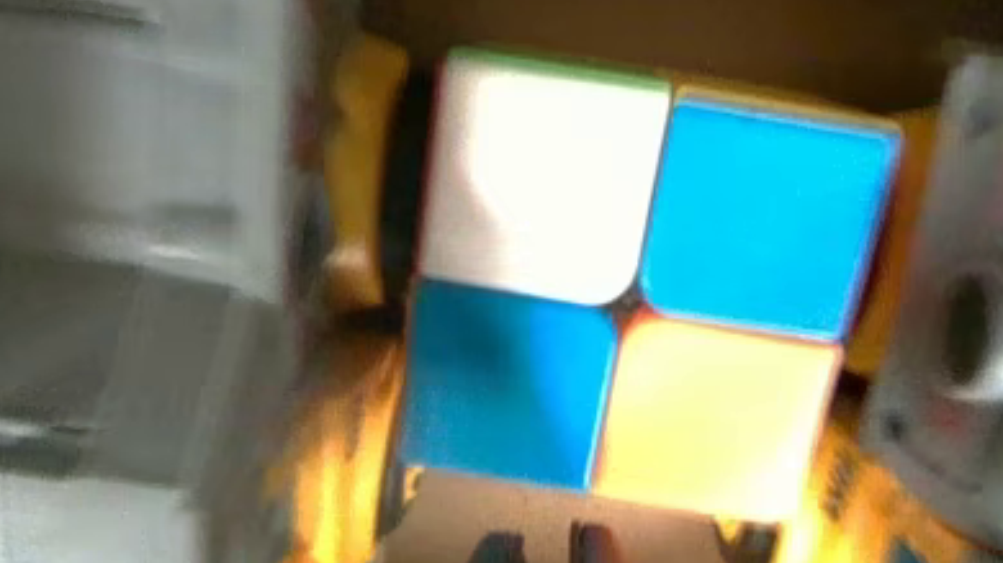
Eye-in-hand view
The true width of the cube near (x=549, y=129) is 2.5 centimeters.
